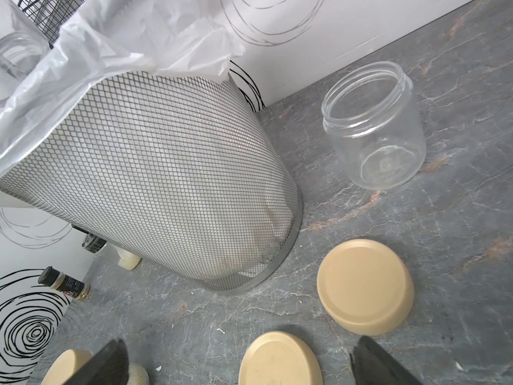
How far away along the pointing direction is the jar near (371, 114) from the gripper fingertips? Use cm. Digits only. 17.0
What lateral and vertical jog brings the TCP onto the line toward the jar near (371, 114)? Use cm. right: 11.3 / up: 5.8
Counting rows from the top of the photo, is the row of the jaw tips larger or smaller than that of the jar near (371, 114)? larger
